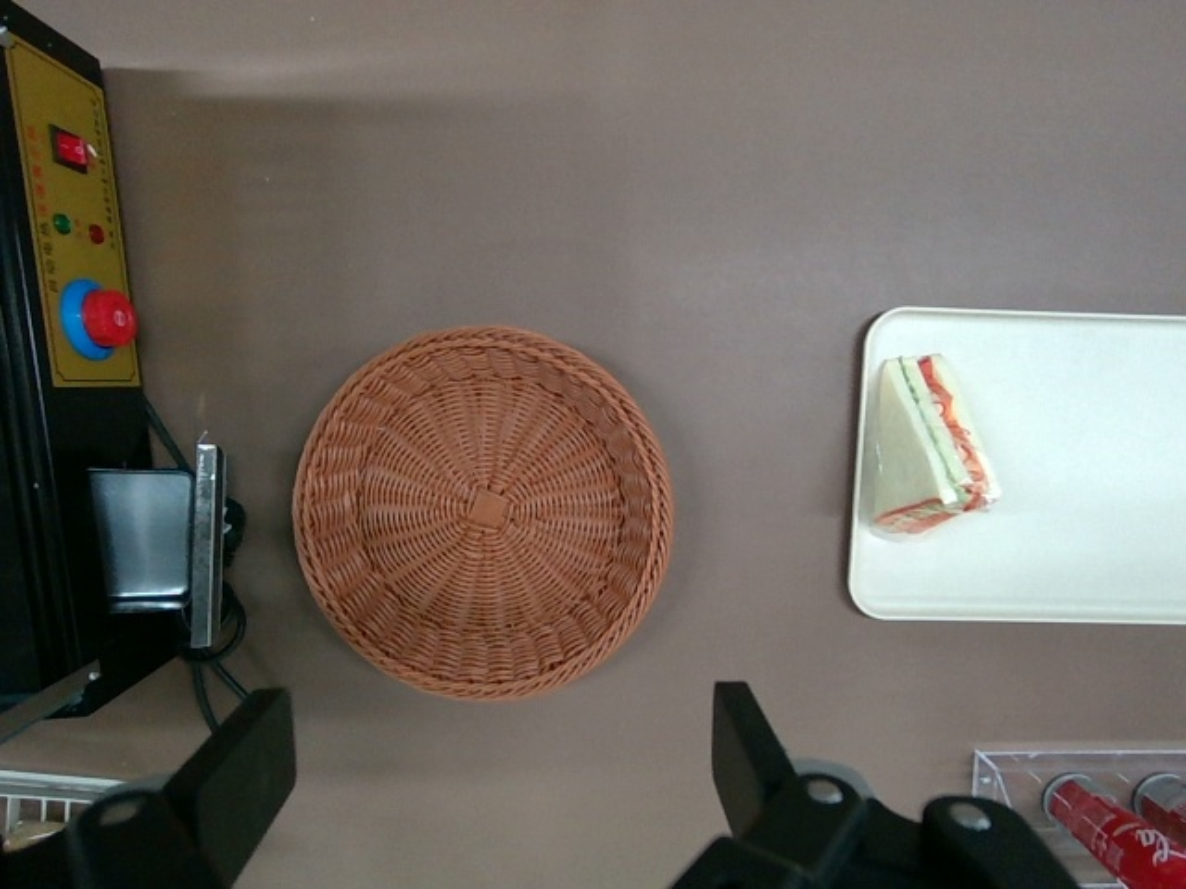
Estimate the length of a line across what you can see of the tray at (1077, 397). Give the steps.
Real size: about 26.7 cm
Opposite edges: (1016, 619), (1022, 312)
Apparent size = sqrt((1022 - 1016)^2 + (619 - 312)^2) = 307 px
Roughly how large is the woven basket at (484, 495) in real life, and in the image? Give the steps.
Real size: about 29.0 cm
Opposite edges: (293, 513), (671, 513)
Apparent size = 671 - 293 = 378 px
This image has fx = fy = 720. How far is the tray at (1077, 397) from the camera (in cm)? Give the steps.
Depth = focal length * real size / apparent size = 720 * 26.7 / 307 = 62.6 cm
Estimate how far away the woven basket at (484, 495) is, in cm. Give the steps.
Depth = focal length * real size / apparent size = 720 * 29.0 / 378 = 55.2 cm
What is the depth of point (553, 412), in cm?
58.5
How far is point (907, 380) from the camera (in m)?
0.585
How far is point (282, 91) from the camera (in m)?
0.573
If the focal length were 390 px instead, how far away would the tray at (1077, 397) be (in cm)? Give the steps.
Depth = focal length * real size / apparent size = 390 * 26.7 / 307 = 33.9 cm
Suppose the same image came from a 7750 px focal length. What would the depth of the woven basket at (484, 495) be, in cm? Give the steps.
Depth = focal length * real size / apparent size = 7750 * 29.0 / 378 = 594.6 cm
